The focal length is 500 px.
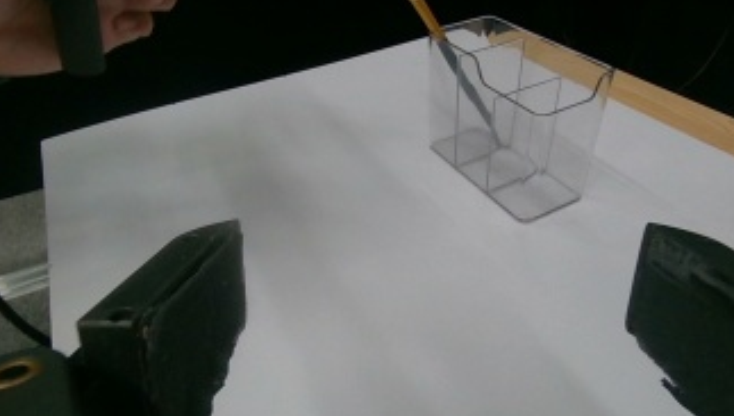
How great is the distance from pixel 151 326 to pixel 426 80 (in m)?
0.513

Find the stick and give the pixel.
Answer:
[439,32]

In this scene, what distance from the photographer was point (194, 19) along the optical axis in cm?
117.9

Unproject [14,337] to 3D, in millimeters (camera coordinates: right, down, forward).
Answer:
(-795, 294, 1131)

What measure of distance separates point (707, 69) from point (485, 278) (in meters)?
1.413

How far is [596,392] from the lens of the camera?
0.241 metres

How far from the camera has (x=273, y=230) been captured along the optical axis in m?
0.364

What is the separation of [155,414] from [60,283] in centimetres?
33.4

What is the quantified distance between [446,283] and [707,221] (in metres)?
0.194

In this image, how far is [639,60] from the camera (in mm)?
1453

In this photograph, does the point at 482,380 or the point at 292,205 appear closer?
the point at 482,380

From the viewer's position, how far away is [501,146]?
33.5 cm

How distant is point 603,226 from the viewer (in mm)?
339

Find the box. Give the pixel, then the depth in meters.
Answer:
[514,114], 0.310 meters

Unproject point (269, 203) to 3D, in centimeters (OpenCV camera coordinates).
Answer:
(-7.6, -0.3, 39.1)

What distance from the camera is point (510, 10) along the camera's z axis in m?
1.596

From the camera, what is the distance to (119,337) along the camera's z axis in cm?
6.1

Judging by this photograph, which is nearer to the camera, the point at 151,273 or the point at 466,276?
the point at 151,273

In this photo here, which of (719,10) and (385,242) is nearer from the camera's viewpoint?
(385,242)
